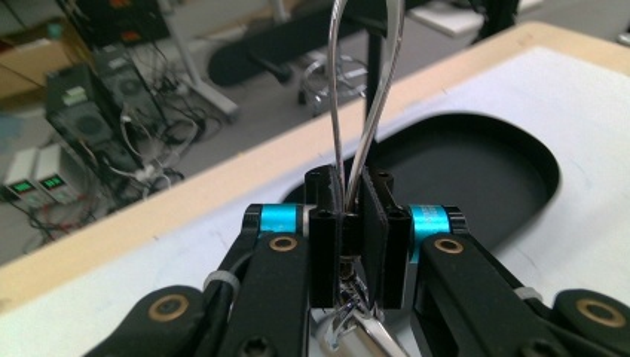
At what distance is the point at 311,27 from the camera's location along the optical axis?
18.8cm

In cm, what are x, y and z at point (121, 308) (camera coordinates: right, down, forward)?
(-17.0, 11.4, 28.1)

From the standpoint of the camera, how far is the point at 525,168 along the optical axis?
0.33 m

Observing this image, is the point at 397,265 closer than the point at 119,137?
Yes

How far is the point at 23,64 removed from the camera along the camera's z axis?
1.70 m

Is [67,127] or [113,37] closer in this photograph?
[67,127]

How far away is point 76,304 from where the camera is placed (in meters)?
0.29

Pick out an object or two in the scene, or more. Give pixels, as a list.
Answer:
- clear looped wire (367,89)

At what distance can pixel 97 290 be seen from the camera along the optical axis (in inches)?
11.62

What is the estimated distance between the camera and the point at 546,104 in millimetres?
399

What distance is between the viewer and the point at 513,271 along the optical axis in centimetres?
26.3

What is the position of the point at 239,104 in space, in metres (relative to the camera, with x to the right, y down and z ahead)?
(-0.386, -0.379, 1.657)

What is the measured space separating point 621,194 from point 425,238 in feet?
1.14

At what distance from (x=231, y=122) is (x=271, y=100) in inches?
9.50

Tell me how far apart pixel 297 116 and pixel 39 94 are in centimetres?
156.3

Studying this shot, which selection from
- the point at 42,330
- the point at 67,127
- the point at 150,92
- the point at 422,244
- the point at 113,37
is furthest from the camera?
the point at 113,37

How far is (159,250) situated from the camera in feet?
1.04

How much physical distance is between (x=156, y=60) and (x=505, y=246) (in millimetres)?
2308
